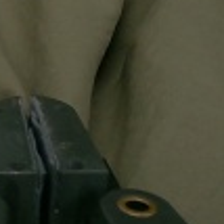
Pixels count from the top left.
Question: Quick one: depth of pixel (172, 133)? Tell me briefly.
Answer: The range from the camera to pixel (172, 133) is 15cm.

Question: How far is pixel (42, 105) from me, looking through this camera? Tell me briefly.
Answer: Seen from the camera, pixel (42, 105) lies at a depth of 11cm.

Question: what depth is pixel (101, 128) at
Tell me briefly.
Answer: From the lens, pixel (101, 128) is about 18cm away.

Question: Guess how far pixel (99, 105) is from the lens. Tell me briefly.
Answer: Pixel (99, 105) lies at roughly 19cm from the camera.

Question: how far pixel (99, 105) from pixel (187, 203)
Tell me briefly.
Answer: The actual distance between pixel (99, 105) and pixel (187, 203) is close to 7cm.

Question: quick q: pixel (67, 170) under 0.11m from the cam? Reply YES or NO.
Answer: YES.

